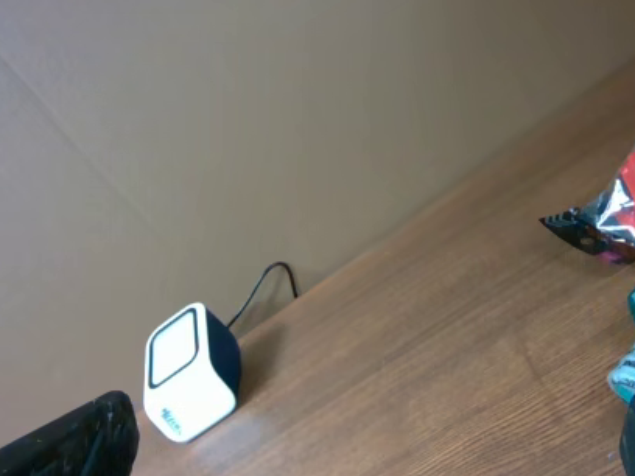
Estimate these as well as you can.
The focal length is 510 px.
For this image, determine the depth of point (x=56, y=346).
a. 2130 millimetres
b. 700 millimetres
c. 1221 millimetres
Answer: b
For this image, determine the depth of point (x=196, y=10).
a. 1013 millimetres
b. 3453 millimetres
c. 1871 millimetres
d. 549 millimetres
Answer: d
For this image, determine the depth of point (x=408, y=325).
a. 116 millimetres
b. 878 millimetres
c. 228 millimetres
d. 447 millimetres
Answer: d
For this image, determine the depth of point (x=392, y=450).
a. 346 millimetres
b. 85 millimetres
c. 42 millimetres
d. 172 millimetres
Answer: a
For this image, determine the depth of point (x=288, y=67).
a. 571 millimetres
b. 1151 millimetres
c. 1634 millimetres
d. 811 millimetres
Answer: a
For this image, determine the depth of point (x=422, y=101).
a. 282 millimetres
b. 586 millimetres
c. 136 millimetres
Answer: b
